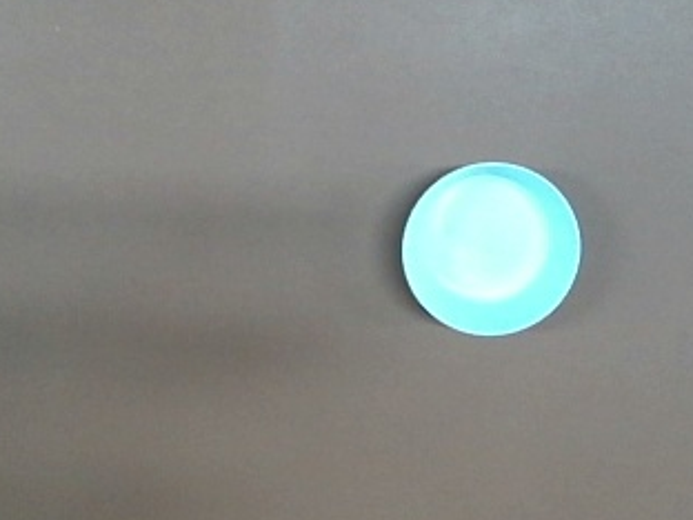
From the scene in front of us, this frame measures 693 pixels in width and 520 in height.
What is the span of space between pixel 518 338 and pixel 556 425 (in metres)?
0.075

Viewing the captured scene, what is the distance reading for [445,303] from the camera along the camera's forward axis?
618 mm

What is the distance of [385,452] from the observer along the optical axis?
2.195 feet

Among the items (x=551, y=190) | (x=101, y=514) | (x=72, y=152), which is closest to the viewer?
(x=551, y=190)

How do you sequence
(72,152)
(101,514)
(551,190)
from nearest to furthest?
(551,190)
(72,152)
(101,514)

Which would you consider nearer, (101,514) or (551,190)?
(551,190)

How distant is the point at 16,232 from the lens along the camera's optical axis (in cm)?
64.9

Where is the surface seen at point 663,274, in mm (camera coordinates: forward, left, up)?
(627, -230, -10)

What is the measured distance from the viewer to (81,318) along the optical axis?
661 millimetres

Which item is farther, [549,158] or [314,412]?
[314,412]

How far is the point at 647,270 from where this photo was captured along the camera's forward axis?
2.059 ft

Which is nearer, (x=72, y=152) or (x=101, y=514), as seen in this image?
(x=72, y=152)

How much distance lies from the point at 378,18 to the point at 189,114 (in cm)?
15.1

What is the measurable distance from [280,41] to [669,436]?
0.413 meters

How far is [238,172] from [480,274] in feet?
0.628

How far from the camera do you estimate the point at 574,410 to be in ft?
2.143

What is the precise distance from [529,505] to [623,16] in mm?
371

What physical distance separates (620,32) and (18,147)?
44.1cm

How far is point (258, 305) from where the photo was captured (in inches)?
25.58

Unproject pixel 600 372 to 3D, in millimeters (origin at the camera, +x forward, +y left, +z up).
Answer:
(646, -190, -84)

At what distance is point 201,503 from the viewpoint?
687 millimetres

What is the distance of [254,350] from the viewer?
2.158ft

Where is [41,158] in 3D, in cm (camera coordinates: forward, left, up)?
(63.5, 22.7, 7.5)
